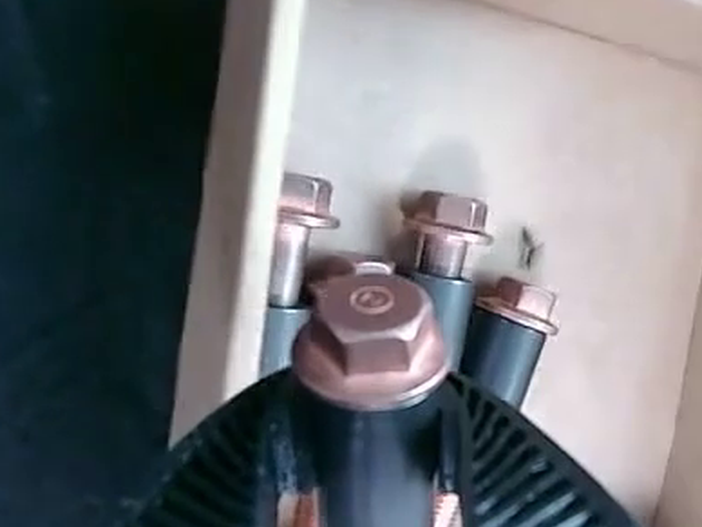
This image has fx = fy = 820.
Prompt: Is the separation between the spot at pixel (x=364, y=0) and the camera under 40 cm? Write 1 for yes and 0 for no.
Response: 1

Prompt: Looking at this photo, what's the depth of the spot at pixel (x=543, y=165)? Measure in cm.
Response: 23.4 cm from the camera.

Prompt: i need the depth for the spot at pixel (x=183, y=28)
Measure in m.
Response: Around 0.188 m.

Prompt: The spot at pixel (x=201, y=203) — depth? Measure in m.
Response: Close to 0.193 m.

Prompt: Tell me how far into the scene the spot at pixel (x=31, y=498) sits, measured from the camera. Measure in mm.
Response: It's 185 mm away.

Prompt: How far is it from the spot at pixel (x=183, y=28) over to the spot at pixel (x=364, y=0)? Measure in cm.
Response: approx 4.5 cm

